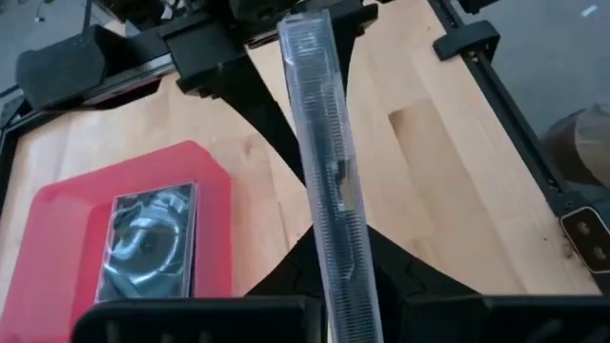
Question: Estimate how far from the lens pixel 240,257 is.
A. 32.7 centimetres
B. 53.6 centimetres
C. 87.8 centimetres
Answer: A

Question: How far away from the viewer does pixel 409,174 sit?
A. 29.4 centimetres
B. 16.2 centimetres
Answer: A

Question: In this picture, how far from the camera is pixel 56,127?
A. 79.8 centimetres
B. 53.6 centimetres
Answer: B

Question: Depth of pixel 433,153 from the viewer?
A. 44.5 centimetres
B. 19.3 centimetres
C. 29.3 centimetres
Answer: C

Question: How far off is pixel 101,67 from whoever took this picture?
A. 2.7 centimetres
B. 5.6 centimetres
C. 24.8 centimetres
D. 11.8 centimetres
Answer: D

